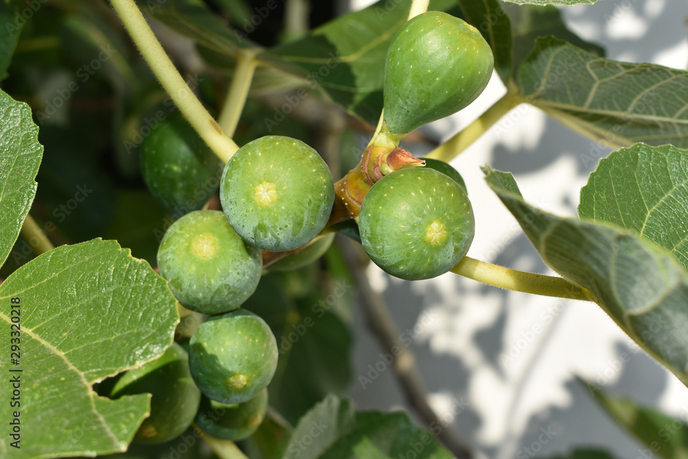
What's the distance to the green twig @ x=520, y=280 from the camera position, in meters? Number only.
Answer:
0.248
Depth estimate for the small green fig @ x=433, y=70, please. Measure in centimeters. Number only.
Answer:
24.8
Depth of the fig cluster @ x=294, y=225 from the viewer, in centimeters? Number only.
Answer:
24.8
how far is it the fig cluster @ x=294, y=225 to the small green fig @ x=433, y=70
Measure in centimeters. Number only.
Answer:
6.2
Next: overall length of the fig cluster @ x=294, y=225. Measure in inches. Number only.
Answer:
6.3
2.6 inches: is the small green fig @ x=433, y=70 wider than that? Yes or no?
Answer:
no
